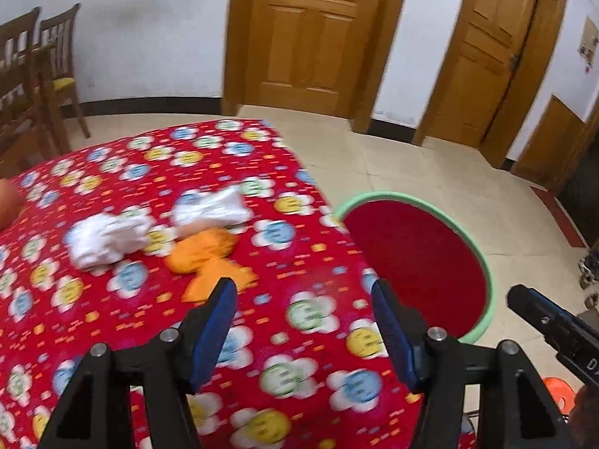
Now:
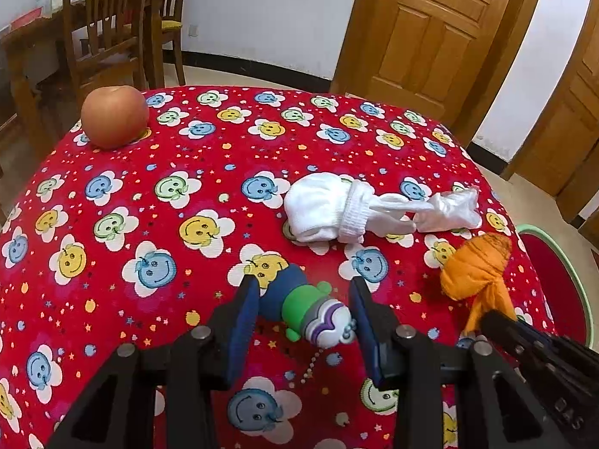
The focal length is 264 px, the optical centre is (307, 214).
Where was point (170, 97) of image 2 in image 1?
[36, 175]
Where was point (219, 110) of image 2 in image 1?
[63, 177]
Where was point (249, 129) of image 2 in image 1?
[77, 189]
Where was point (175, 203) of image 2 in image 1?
[31, 259]
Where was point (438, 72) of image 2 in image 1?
[324, 61]
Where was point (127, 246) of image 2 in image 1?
[10, 294]
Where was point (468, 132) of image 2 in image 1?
[365, 111]
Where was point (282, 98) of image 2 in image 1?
[109, 150]
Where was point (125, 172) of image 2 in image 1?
[9, 244]
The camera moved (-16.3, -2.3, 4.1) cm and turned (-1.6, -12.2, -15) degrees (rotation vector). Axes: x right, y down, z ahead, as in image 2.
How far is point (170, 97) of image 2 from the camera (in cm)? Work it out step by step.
Match in image 1: (36, 175)
Lens distortion: too large to triangulate
Depth ≈ 28.2 cm
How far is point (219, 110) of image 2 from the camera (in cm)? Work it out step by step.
Match in image 1: (63, 177)
Lens distortion: too large to triangulate
Depth ≈ 27.9 cm
